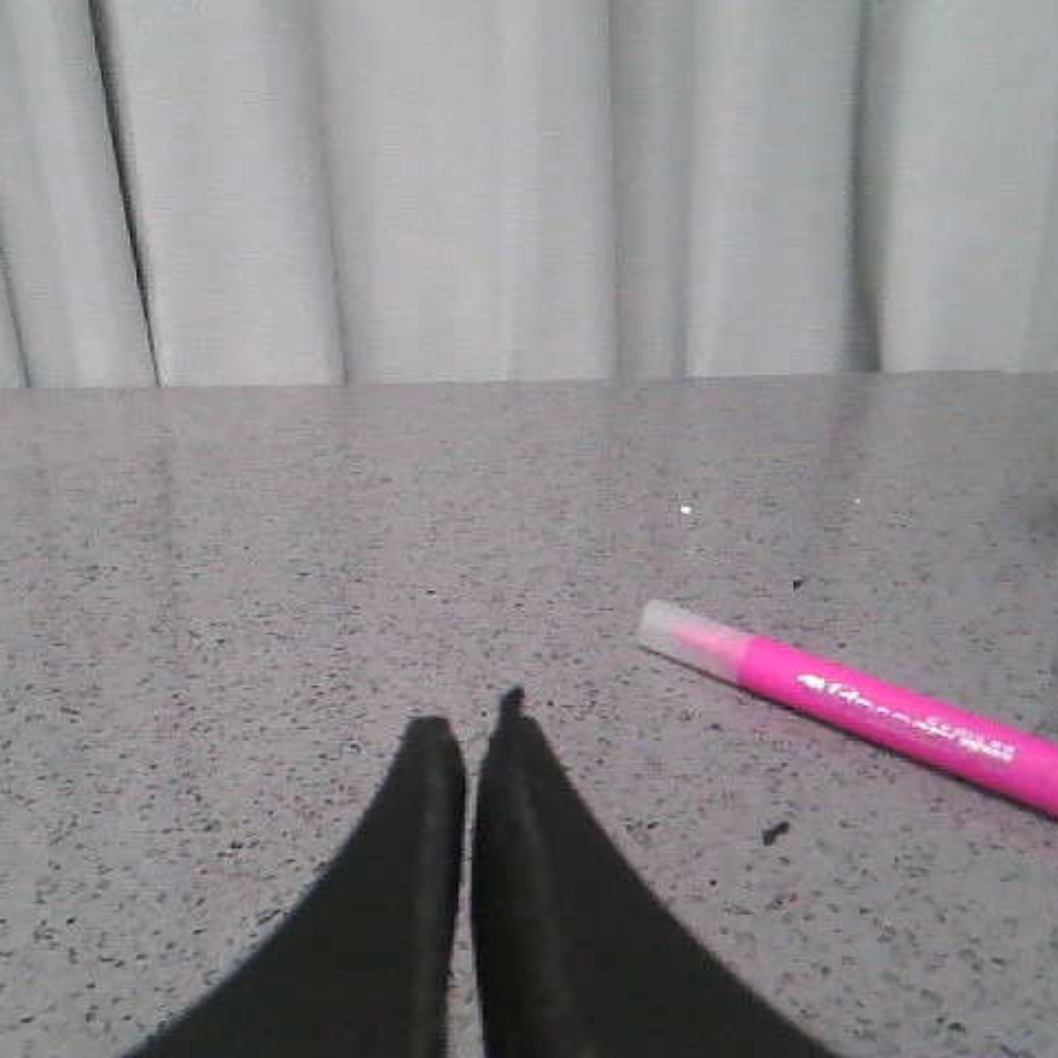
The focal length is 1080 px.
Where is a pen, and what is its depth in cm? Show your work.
Location: (1003, 759)
Endpoints: (876, 740), (895, 687)
Size in pixels = √((895 - 876)² + (740 - 687)²) = 56 px
True size ≈ 1.5 cm
Depth = focal length × true size / size in pixels = 1080 × 1.5 / 56 = 28.9 cm
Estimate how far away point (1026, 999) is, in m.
0.211
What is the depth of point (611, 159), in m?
0.595
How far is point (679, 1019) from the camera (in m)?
0.064
